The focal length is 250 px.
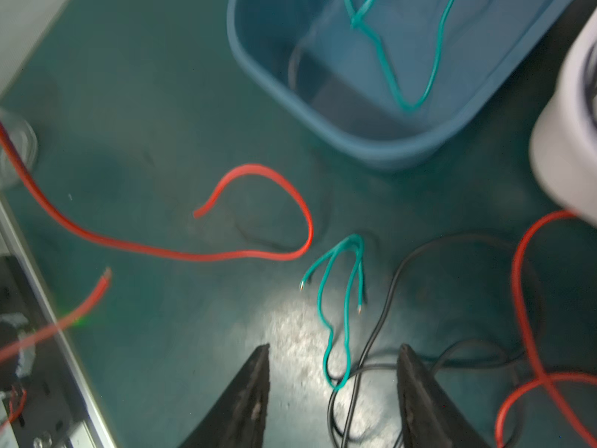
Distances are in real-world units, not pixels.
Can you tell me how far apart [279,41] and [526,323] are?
0.24 metres

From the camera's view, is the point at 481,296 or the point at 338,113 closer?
the point at 481,296

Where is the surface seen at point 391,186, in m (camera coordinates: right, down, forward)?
(0.067, -0.025, 0.170)

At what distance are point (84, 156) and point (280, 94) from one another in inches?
10.74

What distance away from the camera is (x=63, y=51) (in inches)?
13.28

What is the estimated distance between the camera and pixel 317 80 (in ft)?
0.65

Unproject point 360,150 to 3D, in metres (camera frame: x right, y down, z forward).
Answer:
(0.030, -0.033, 0.115)

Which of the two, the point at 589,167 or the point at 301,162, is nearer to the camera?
the point at 589,167

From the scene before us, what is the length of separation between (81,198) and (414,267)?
0.34 meters

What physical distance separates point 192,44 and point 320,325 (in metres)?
0.28

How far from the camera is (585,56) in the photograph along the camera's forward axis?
0.271 feet

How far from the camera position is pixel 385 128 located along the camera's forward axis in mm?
172

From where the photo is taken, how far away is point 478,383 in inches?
5.49

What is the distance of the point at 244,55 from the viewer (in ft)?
0.48

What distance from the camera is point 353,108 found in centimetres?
18.3

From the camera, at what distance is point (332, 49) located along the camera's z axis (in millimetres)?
194

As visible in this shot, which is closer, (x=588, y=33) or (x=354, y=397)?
(x=588, y=33)
